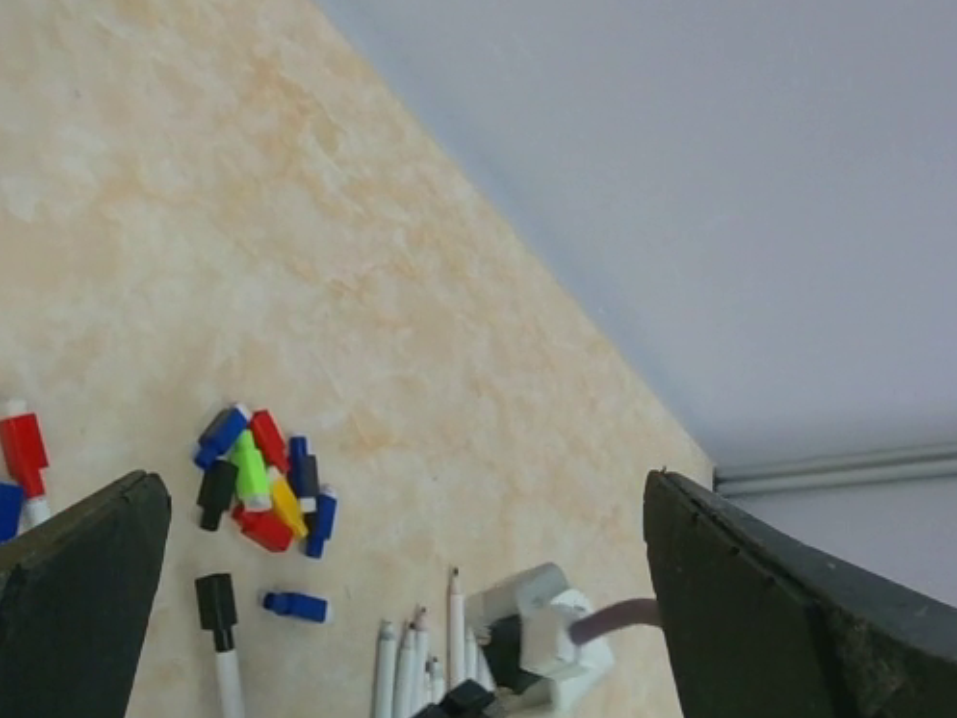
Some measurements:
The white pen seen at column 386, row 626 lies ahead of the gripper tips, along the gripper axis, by 0.125 m.
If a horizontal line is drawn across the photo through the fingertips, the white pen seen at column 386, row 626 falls below it.
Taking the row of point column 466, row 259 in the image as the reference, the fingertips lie below it.
